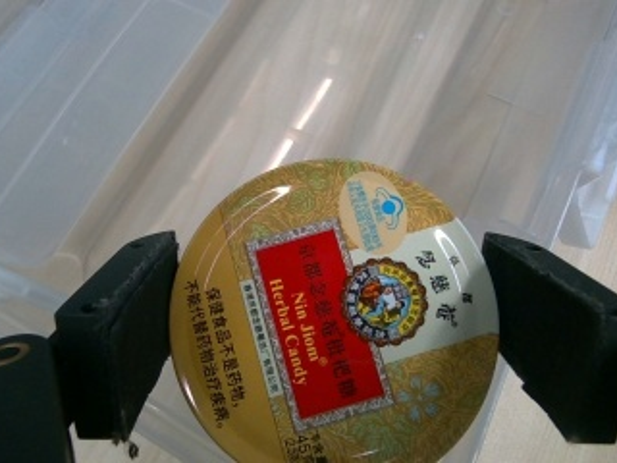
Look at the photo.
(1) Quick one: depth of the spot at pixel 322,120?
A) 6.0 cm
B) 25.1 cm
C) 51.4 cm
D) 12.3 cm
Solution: B
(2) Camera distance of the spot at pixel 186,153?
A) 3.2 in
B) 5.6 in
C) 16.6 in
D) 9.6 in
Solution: D
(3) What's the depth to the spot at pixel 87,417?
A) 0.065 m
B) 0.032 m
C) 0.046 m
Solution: A
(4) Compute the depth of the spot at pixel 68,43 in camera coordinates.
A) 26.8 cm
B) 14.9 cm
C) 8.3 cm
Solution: A
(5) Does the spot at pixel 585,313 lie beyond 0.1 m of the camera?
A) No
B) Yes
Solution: A
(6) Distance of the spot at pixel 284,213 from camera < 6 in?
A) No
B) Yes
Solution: B
